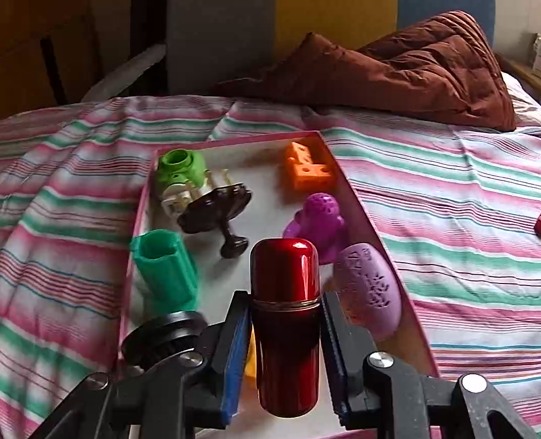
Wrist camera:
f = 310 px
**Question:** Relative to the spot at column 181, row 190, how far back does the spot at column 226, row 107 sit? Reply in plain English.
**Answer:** The front-to-back separation from the spot at column 181, row 190 back to the spot at column 226, row 107 is 17.7 cm.

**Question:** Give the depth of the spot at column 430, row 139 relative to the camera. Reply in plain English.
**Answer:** The photo places the spot at column 430, row 139 at a depth of 40.3 cm.

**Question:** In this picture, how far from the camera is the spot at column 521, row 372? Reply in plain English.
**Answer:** Looking through the camera, the spot at column 521, row 372 is about 16.4 cm away.

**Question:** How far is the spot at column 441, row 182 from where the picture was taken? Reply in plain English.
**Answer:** As far as I can tell, the spot at column 441, row 182 is 33.4 cm from the camera.

